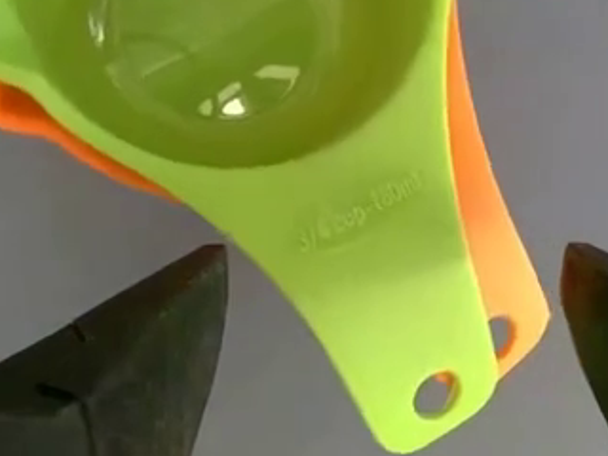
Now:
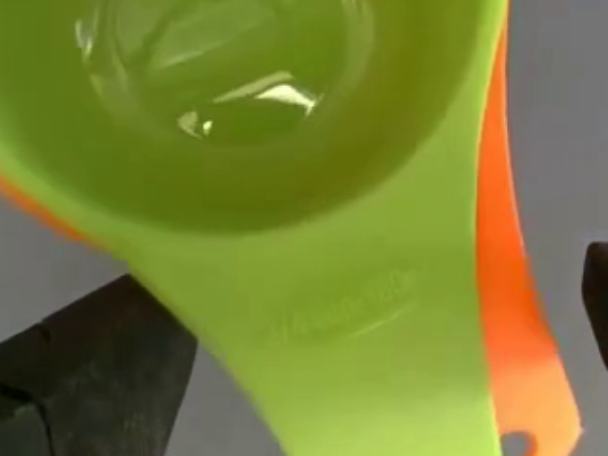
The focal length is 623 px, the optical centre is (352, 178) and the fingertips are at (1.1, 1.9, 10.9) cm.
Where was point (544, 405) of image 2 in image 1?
[518, 293]
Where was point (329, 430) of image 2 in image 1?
[351, 315]
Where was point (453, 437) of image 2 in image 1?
[450, 317]
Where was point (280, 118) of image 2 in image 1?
[267, 93]
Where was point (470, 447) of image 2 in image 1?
[465, 325]
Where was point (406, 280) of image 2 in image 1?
[401, 188]
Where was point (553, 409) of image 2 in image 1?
[526, 297]
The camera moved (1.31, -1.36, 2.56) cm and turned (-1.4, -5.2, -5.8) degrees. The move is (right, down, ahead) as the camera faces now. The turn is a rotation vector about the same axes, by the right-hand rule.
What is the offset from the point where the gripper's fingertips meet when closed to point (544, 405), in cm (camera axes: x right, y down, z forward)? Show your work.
Match in image 1: (518, 293)
Lens distortion: small
With the camera's turn undone = (518, 293) rotated by (1.4, 5.2, 5.8) degrees = (567, 300)
Shift in y = 300 − 405 = -105 px
Pixels from centre = 300 − 178 = 122 px
Depth = (focal length × move down − pixels from centre × move ahead) / shift = (623 × (-1.36) − 122 × 2.56) / (-105) = (-847.28 − 312.32) / (-105) = -1159.6 / (-105) = 11.0 cm
Right of the camera = (x − centre x) × depth / focal length = (544 − 352) × 11.0 / 623 = 3.4 cm
Down from the camera = (y − centre y) × depth / focal length = (405 − 178) × 11.0 / 623 = 4.0 cm
From the fingertips = (right, down, depth) − fingertips = (3.4, 4.0, 11.0) − (1.1, 1.9, 10.9) = (2.3, 2.1, 0.1) cm
If I closed now, would that point be between the fingertips? no
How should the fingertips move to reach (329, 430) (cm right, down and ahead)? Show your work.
Match in image 1: (351, 315)
Lens distortion: small
With the camera's turn undone = (351, 315) rotated by (1.4, 5.2, 5.8) degrees = (394, 302)
Shift in y = 302 − 430 = -128 px
Pixels from centre = 302 − 178 = 124 px
Depth = (focal length × move down − pixels from centre × move ahead) / shift = (623 × (-1.36) − 124 × 2.56) / (-128) = (-847.28 − 317.44) / (-128) = -1164.72 / (-128) = 9.1 cm
Right of the camera = (x − centre x) × depth / focal length = (329 − 352) × 9.1 / 623 = -0.3 cm
Down from the camera = (y − centre y) × depth / focal length = (430 − 178) × 9.1 / 623 = 3.7 cm
From the fingertips = (right, down, depth) − fingertips = (-0.3, 3.7, 9.1) − (1.1, 1.9, 10.9) = (-1.4, 1.8, -1.8) cm
If I closed now, would that point be between the fingertips? maybe
